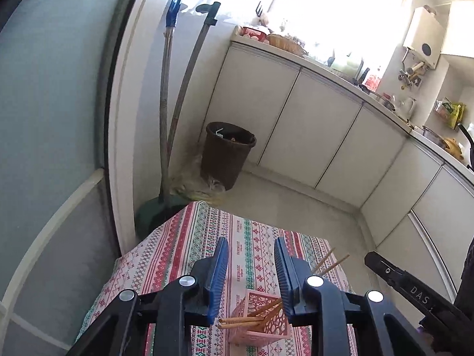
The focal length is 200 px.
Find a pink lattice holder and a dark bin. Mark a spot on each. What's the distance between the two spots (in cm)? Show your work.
Pink lattice holder: at (277, 329), depth ≈ 27.5 cm
Dark bin: at (224, 156), depth ≈ 92.9 cm
Gap across the image ≈ 43.1 cm
Depth gap = 92.9 − 27.5 = 65.4 cm
Straight-line distance = √(gap across the image² + depth gap²) = √(43.1² + 65.4²) = 78.3 cm
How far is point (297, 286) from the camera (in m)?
0.079
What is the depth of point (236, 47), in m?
0.866
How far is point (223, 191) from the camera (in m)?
0.971
